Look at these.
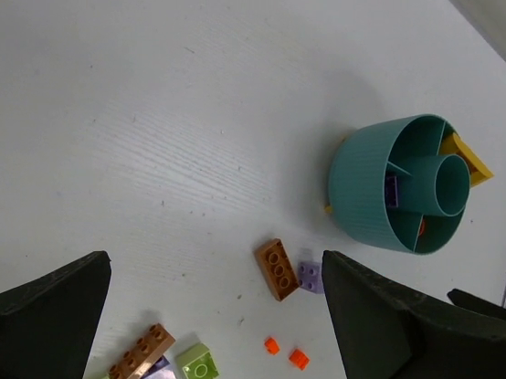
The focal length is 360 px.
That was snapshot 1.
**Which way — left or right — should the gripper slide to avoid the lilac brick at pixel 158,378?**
right

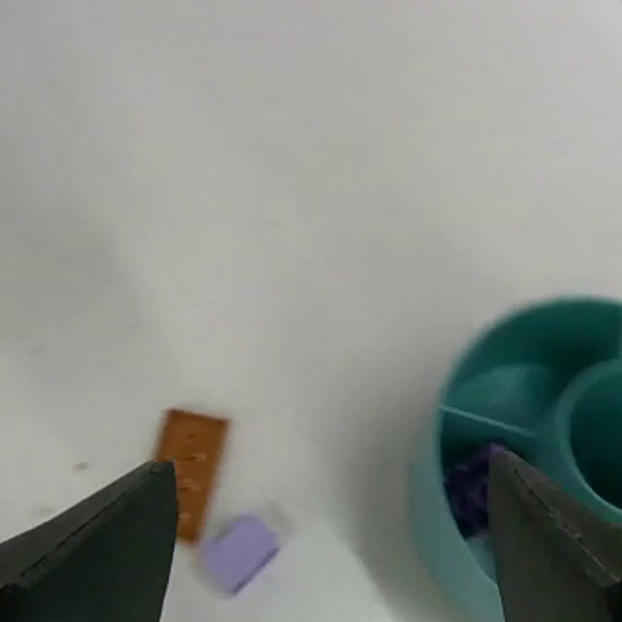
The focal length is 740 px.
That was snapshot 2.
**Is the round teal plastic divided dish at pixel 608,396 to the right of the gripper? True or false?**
true

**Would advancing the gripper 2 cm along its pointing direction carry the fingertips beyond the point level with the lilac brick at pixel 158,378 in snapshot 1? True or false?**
true

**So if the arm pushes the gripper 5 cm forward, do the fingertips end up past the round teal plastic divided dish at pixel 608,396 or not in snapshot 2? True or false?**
false

